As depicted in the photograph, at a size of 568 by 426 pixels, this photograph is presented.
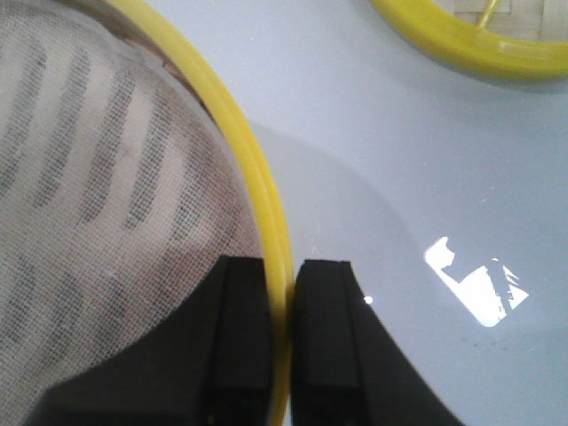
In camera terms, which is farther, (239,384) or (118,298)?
(118,298)

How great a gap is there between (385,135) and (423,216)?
4.9cm

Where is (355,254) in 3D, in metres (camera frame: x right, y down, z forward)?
(0.038, 0.033, 0.234)

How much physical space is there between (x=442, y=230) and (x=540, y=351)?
0.079m

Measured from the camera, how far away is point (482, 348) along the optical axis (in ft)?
0.751

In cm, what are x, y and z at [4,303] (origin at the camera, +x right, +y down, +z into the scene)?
(-10.0, 4.0, 15.7)

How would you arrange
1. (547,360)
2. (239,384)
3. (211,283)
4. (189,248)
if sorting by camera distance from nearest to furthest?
(239,384) → (211,283) → (189,248) → (547,360)

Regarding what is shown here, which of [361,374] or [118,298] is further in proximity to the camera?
[118,298]

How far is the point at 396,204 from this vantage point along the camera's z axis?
236 mm

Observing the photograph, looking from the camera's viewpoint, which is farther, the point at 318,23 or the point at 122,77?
the point at 318,23

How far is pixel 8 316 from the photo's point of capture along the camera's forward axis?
6.16 inches

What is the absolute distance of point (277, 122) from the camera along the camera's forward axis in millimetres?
241

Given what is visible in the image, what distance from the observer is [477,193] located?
9.31 inches

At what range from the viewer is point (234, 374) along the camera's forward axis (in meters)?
0.075

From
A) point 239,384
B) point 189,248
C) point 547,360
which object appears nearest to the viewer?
point 239,384

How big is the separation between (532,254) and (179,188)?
0.189 meters

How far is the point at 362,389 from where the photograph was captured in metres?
0.072

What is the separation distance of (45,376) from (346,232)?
0.149 meters

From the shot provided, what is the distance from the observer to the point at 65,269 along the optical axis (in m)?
0.158

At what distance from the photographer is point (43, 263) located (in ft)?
0.521

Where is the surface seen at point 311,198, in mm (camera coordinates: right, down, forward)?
(15, 3, 237)

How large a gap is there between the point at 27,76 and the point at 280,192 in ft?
0.414

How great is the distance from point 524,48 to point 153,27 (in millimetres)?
195
